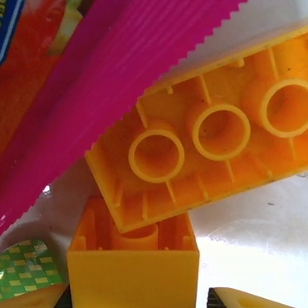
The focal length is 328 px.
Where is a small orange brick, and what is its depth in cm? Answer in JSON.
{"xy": [134, 296], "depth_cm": 8.0}
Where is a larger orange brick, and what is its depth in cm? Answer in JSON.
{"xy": [227, 134], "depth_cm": 7.9}
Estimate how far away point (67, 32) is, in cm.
6.7
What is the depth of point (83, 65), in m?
0.070
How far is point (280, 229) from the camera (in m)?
0.110
